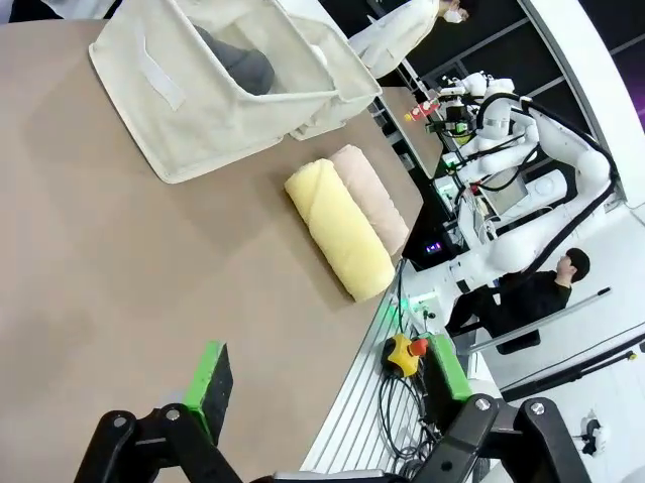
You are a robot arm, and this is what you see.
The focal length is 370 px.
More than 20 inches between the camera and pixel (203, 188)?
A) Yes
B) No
B
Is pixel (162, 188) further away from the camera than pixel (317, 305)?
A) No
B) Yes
A
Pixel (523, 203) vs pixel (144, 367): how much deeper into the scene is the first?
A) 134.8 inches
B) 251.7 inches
A
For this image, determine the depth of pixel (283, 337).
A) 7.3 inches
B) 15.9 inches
B
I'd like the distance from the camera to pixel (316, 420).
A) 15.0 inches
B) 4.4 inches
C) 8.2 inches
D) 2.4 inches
A
